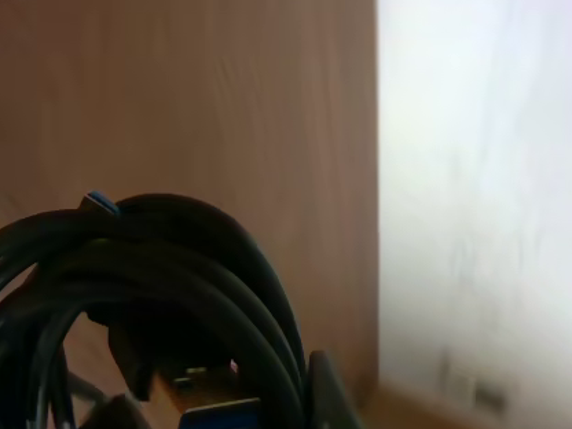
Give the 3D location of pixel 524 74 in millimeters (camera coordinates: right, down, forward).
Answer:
(223, -130, 407)

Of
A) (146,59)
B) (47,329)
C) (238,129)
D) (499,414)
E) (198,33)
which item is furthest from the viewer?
(499,414)

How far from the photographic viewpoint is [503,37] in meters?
0.395

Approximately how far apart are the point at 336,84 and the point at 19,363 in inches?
14.38

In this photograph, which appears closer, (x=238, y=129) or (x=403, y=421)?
(x=238, y=129)

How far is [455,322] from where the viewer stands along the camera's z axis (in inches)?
28.20

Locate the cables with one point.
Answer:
(109, 311)

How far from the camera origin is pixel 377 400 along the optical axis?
3.237ft

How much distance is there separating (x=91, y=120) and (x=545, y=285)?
22.36 inches

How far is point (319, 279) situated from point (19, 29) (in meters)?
0.400

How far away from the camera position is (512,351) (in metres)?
0.688

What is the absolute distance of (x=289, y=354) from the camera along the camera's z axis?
88 mm

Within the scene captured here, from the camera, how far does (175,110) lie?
26.3cm

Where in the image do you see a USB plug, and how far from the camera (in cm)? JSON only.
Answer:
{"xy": [211, 395], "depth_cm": 8.8}

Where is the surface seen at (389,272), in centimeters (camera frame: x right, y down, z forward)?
(16.9, 9.5, 72.2)

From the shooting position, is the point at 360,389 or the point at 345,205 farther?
the point at 360,389

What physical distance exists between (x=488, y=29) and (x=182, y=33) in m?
0.291

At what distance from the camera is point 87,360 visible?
0.260 m

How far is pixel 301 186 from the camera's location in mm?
419
